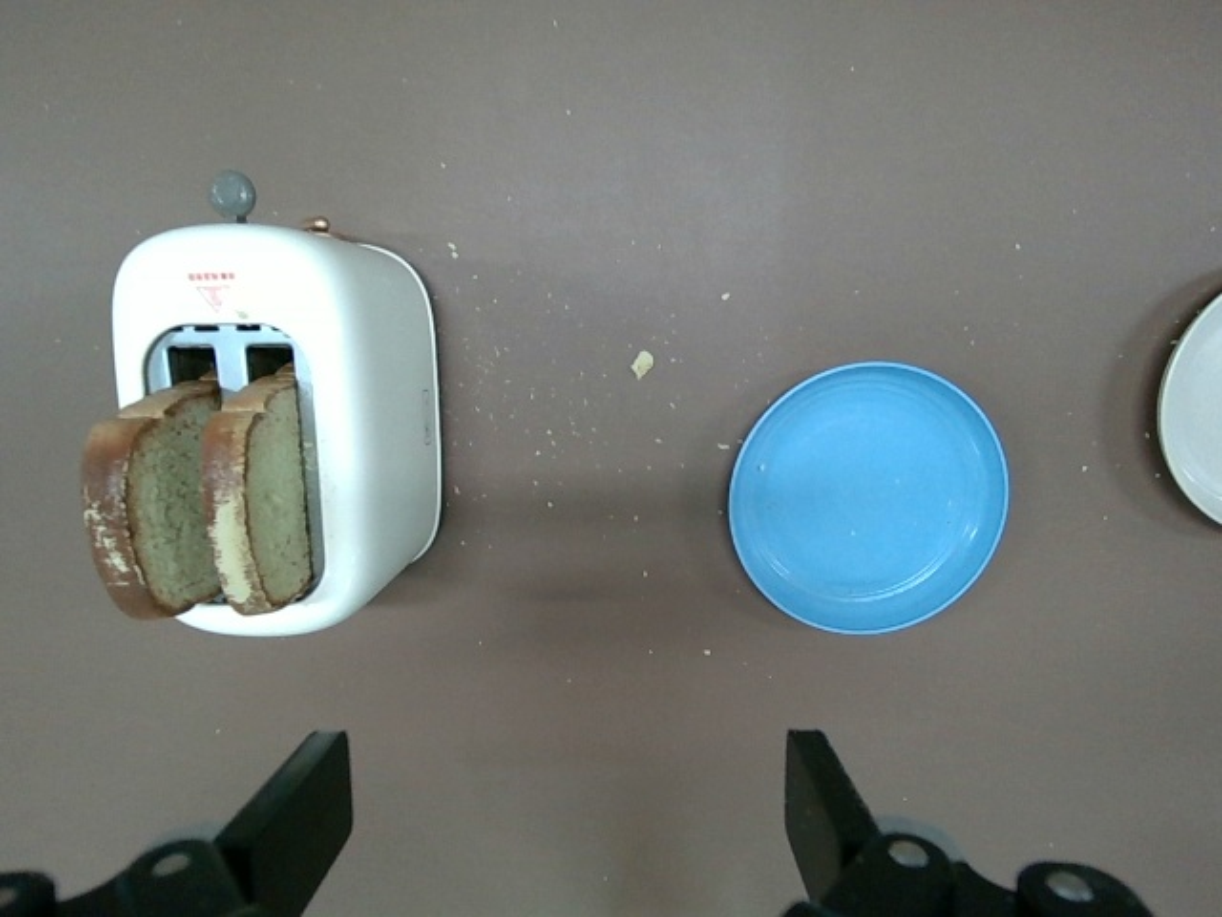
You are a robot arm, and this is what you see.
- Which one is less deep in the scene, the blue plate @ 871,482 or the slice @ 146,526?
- The slice
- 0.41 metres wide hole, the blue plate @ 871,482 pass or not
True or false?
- True
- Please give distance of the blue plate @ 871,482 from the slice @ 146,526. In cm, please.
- Approx. 44.9 centimetres
